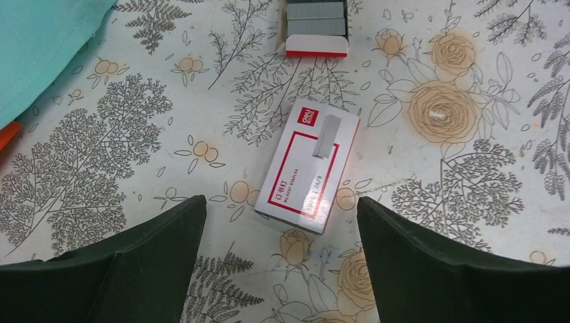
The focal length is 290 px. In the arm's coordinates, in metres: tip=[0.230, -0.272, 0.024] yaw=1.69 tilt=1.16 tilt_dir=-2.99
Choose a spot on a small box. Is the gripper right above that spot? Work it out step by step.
Small box: pixel (298, 193)
Going straight down, the gripper lands at: (282, 202)
Error right in the image ≈ 0.008 m
Error up in the image ≈ 0.005 m
Image right, in the arm's axes = (cos(yaw), sin(yaw)) = (cos(1.69), sin(1.69)) = (-0.119, 0.993)
Image up, in the arm's axes = (-sin(yaw), cos(yaw)) = (-0.993, -0.119)
Move = error right × image right + error up × image up = 0.008 × (-0.119, 0.993) + 0.005 × (-0.993, -0.119) = (-0.006, 0.007) m
Goal = tip + move = (0.230, -0.272) + (-0.006, 0.007) = (0.224, -0.265) m
Distance to move = √((-0.006)² + 0.007²) = 0.009 m
Lined up (within 0.02 m)? 0.009 < 0.02, so yes
